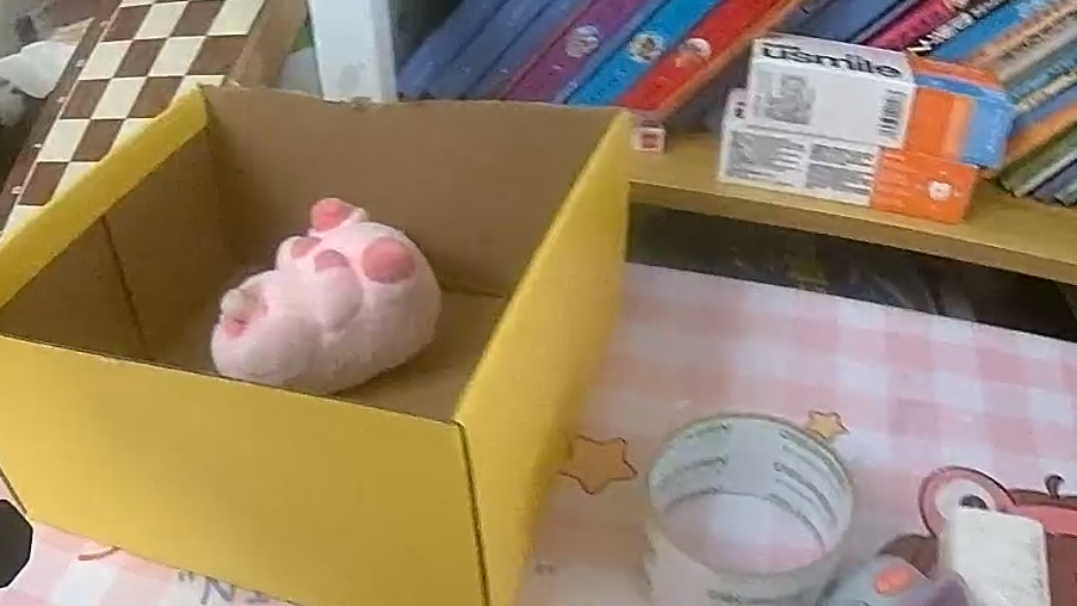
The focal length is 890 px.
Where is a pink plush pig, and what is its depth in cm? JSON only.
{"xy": [329, 323], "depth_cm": 37.0}
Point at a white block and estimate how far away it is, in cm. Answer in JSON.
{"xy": [997, 568], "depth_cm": 31.5}
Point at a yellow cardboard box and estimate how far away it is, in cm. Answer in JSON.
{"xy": [270, 478], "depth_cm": 27.2}
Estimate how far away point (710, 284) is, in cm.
48.6
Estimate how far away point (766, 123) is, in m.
0.456
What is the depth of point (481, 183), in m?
0.421
